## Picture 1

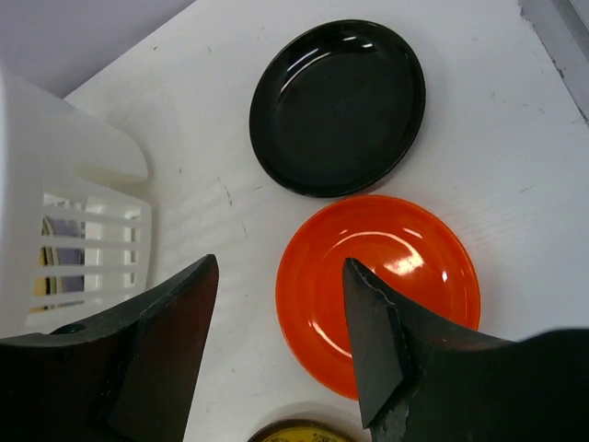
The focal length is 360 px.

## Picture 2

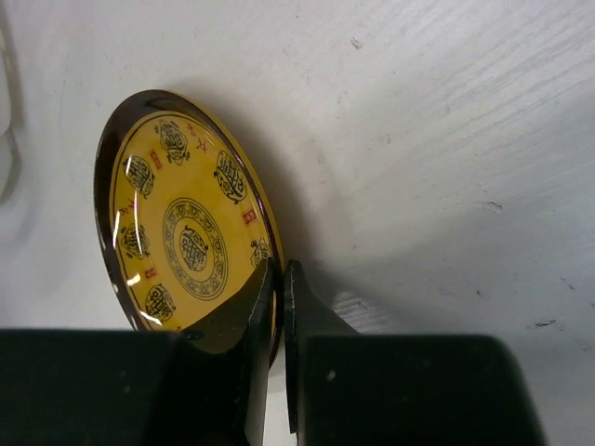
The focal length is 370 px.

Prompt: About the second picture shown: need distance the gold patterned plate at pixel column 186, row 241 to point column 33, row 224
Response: 0.250 metres

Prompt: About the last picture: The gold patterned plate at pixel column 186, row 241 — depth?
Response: 0.183 metres

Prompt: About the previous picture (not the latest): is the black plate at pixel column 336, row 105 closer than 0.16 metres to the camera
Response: no

